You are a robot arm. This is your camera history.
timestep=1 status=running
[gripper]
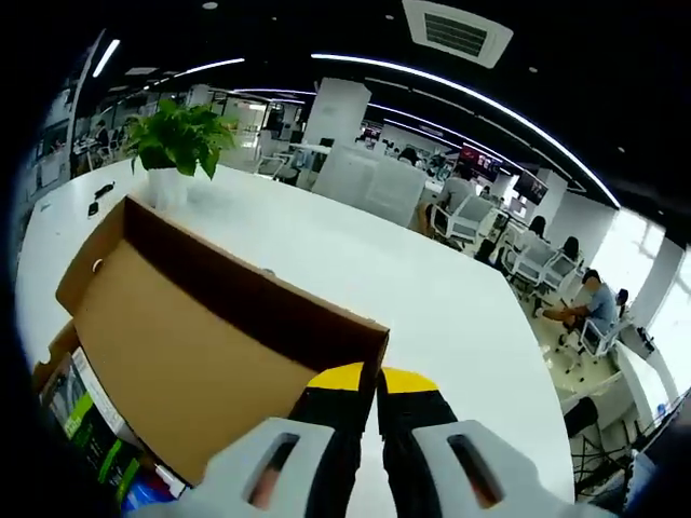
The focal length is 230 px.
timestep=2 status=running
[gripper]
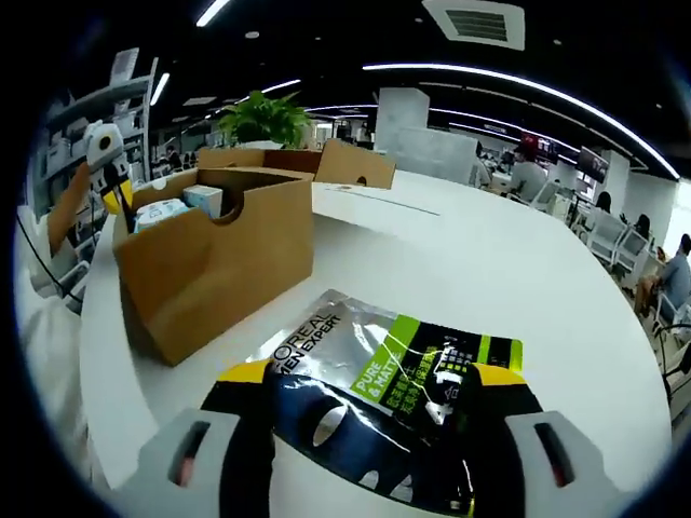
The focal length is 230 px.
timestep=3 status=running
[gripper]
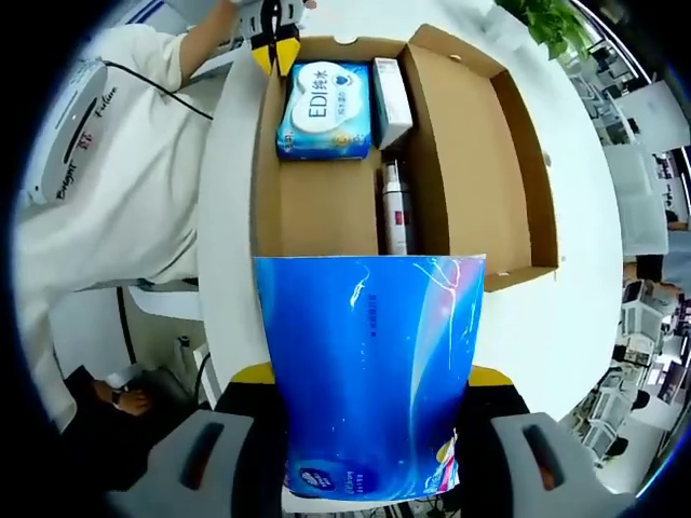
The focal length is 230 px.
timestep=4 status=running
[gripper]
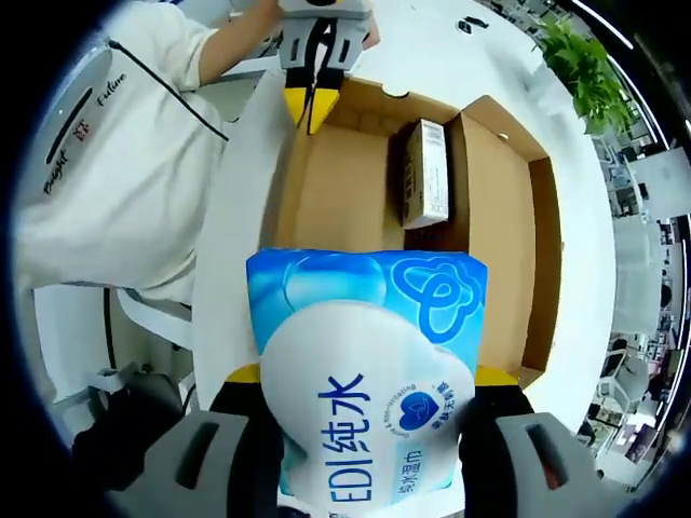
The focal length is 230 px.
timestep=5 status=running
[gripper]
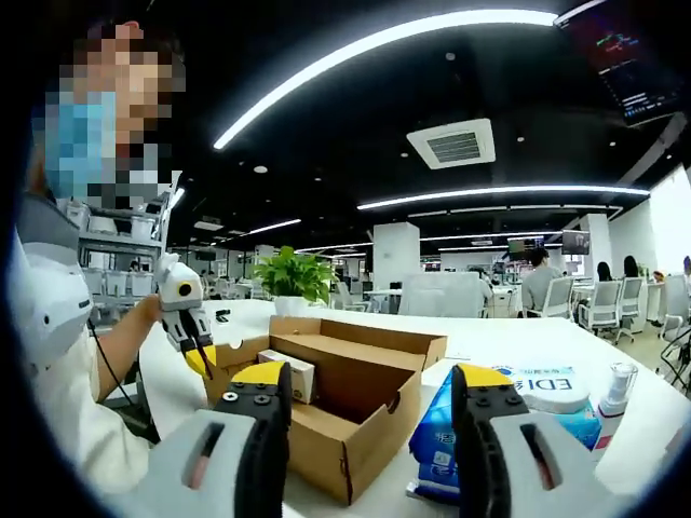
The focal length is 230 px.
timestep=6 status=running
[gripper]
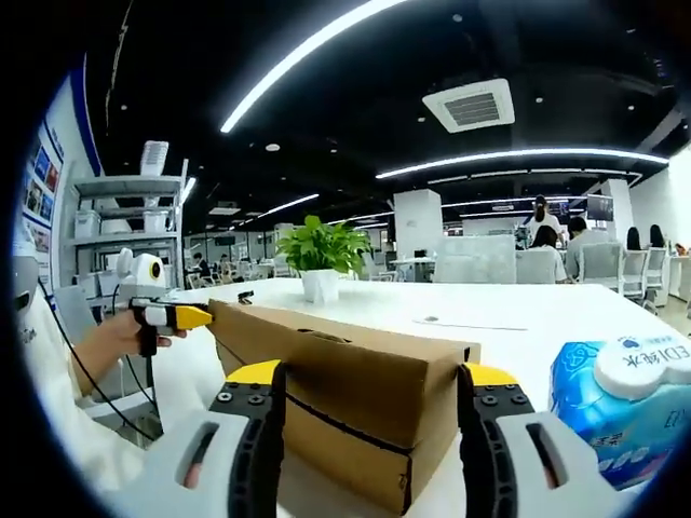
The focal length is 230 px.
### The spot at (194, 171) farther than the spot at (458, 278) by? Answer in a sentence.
The depth gap between the spot at (458, 278) and the farther spot at (194, 171) is 1860 mm.

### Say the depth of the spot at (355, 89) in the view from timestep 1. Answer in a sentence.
The range from the camera to the spot at (355, 89) in the view from timestep 1 is 4043 mm.

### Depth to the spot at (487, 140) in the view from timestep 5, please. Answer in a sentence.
Measured from the camera, the spot at (487, 140) in the view from timestep 5 is 2061 mm away.

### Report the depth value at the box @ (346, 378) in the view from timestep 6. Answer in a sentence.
The box @ (346, 378) in the view from timestep 6 sits 92 mm from the camera.

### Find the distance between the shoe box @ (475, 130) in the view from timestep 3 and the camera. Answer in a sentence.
The shoe box @ (475, 130) in the view from timestep 3 appears at a camera distance of 200 mm.

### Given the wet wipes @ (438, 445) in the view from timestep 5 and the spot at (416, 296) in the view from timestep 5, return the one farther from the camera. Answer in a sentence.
Of the wet wipes @ (438, 445) in the view from timestep 5 and the spot at (416, 296) in the view from timestep 5, the camera is farther from the spot at (416, 296) in the view from timestep 5.

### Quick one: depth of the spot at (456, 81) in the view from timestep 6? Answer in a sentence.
The spot at (456, 81) in the view from timestep 6 is at a depth of 1645 mm.

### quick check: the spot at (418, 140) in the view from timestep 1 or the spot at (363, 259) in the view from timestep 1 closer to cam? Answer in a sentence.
Between the spot at (418, 140) in the view from timestep 1 and the spot at (363, 259) in the view from timestep 1, the one that comes first in depth is the spot at (363, 259) in the view from timestep 1.

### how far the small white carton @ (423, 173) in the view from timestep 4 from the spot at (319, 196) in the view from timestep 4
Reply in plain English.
Straight-line distance, the small white carton @ (423, 173) in the view from timestep 4 to the spot at (319, 196) in the view from timestep 4: 117 mm.

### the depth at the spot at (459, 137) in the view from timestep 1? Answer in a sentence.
Along the camera's viewing axis, the spot at (459, 137) in the view from timestep 1 is 4775 mm out.

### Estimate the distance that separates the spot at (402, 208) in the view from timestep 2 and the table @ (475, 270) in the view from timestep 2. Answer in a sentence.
The 3D distance between the spot at (402, 208) in the view from timestep 2 and the table @ (475, 270) in the view from timestep 2 comes to 224 mm.

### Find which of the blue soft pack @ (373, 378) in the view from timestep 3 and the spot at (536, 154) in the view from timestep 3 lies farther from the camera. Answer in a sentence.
Looking at the blue soft pack @ (373, 378) in the view from timestep 3 and the spot at (536, 154) in the view from timestep 3, the one further back is the spot at (536, 154) in the view from timestep 3.

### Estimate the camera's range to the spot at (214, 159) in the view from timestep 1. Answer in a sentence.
Looking through the camera, the spot at (214, 159) in the view from timestep 1 is about 493 mm away.

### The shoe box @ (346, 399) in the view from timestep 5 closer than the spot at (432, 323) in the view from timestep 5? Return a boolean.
true

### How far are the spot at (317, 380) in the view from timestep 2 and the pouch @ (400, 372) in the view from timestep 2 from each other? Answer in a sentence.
The straight-line distance between the spot at (317, 380) in the view from timestep 2 and the pouch @ (400, 372) in the view from timestep 2 is 46 mm.

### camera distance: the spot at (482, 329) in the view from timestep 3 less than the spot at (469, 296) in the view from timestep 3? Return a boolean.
false

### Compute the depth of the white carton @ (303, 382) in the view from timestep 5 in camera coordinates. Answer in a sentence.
The z-distance from the camera to the white carton @ (303, 382) in the view from timestep 5 is 302 mm.

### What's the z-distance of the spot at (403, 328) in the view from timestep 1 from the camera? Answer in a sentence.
Seen from the camera, the spot at (403, 328) in the view from timestep 1 lies at a depth of 397 mm.

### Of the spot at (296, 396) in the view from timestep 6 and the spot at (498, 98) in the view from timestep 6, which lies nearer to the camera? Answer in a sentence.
Of the spot at (296, 396) in the view from timestep 6 and the spot at (498, 98) in the view from timestep 6, the camera is closer to the spot at (296, 396) in the view from timestep 6.

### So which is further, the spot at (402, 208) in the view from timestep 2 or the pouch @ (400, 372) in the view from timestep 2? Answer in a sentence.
Seen from the camera, of the spot at (402, 208) in the view from timestep 2 and the pouch @ (400, 372) in the view from timestep 2 the further one is the spot at (402, 208) in the view from timestep 2.

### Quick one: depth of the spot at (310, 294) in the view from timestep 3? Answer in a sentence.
The distance from the camera to the spot at (310, 294) in the view from timestep 3 is 82 mm.

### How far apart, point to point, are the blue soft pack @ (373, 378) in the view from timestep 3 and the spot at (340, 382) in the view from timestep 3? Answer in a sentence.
The 3D distance between the blue soft pack @ (373, 378) in the view from timestep 3 and the spot at (340, 382) in the view from timestep 3 comes to 12 mm.

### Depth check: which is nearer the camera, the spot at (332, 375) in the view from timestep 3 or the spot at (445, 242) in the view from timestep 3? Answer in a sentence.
Between the spot at (332, 375) in the view from timestep 3 and the spot at (445, 242) in the view from timestep 3, the one more in the foreground is the spot at (332, 375) in the view from timestep 3.

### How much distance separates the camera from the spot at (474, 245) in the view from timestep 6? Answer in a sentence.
Along the camera's viewing axis, the spot at (474, 245) in the view from timestep 6 is 1123 mm out.

